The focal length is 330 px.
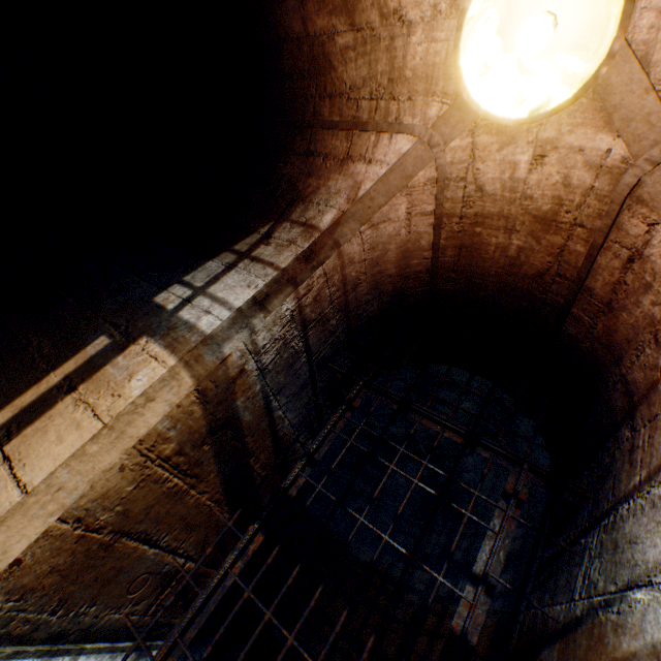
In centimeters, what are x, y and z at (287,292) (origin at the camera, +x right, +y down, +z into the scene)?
(-24, -21, 187)

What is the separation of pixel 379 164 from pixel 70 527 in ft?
7.54

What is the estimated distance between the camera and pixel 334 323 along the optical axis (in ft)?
7.73

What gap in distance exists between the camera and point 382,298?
100 inches

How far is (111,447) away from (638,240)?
96.3 inches

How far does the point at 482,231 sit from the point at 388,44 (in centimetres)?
115

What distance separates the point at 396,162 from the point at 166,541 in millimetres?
2451

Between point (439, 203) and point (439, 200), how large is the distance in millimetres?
20

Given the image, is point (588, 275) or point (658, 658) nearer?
point (658, 658)

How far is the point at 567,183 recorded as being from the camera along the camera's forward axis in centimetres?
165

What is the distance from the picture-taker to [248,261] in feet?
6.57

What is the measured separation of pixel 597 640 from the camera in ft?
3.59

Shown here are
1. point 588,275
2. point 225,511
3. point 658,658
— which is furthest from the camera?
point 225,511

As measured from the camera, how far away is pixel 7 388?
1.62 m

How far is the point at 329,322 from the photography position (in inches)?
91.0

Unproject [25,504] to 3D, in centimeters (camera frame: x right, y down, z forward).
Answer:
(-112, 64, 121)

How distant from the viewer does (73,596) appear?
4.67 ft

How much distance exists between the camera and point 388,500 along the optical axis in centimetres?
515

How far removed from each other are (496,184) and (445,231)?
1.30ft

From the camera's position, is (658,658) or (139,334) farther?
(139,334)

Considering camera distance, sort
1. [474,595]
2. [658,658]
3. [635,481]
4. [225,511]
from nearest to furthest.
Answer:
1. [658,658]
2. [635,481]
3. [474,595]
4. [225,511]

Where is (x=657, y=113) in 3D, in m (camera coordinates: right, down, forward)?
(1.27, -0.84, 1.28)

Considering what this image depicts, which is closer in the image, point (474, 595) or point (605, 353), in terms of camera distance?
point (474, 595)
